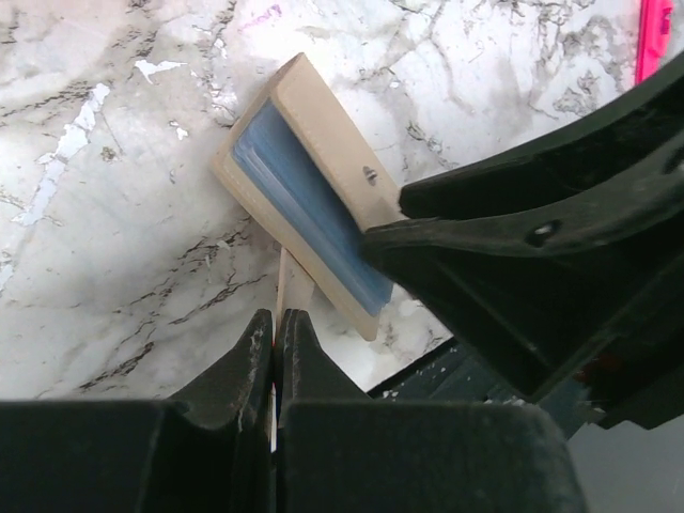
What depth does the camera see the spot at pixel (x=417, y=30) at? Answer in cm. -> About 26.8 cm.
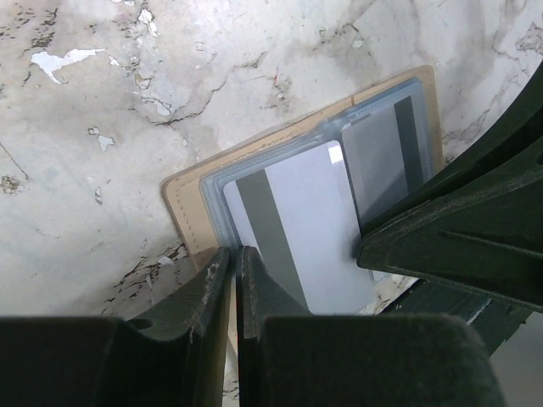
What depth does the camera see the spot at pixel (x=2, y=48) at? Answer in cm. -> About 10.0 cm.
